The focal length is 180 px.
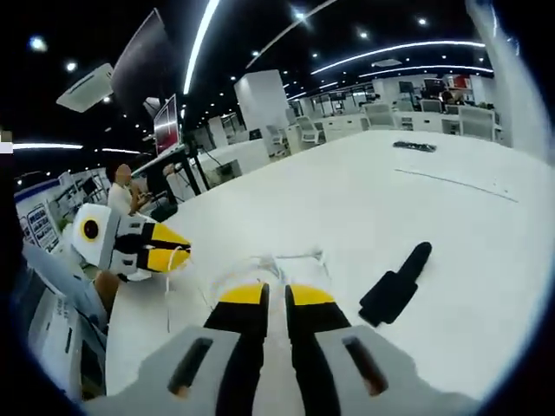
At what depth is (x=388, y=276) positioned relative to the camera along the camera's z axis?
5.10 inches

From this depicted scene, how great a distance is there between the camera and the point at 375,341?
0.05 metres

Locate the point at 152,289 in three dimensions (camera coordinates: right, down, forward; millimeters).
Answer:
(-182, 123, 201)

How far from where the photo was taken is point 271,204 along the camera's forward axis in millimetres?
341

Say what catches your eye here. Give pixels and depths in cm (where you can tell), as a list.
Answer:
- black Velcro strap (395,284): 11.8 cm
- white earphone cable (260,264)
- tabletop (364,199): 26.0 cm

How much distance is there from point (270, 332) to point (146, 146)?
248.08 inches

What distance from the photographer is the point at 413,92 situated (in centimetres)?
292.9

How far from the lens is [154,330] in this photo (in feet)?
0.44

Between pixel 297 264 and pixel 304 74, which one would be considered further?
pixel 304 74

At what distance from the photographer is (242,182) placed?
55.3 cm

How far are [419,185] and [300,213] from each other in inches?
8.58

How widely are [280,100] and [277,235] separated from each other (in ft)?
16.30

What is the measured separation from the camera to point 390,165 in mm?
350

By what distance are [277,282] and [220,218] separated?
221mm

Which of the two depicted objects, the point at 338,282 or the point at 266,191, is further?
the point at 266,191

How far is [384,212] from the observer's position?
21.5 cm

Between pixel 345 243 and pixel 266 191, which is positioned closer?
pixel 345 243

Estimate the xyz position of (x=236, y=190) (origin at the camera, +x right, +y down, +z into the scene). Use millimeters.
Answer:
(-112, -44, 498)
